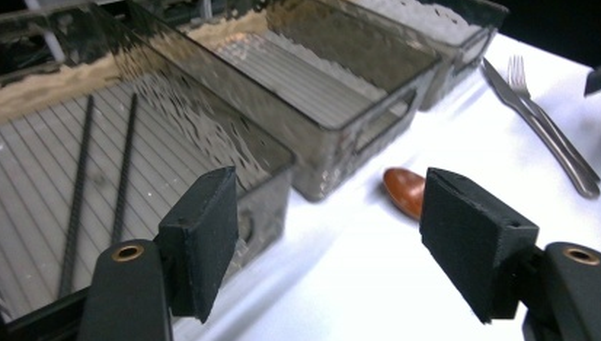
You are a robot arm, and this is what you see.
[INFO] distance pixel (137, 127) to the ribbed floor near (102, 172) (meters): 0.054
[INFO] nearer of pixel (425, 281) and pixel (357, 206): pixel (425, 281)
[INFO] closer one (pixel (485, 217), the ribbed floor near (102, 172)): pixel (485, 217)
[INFO] pixel (523, 159) depth from viewpoint (meters): 0.304
[INFO] pixel (520, 95) farther than pixel (137, 127) by (meters): 0.091
[INFO] camera range to pixel (236, 139) (meters): 0.212
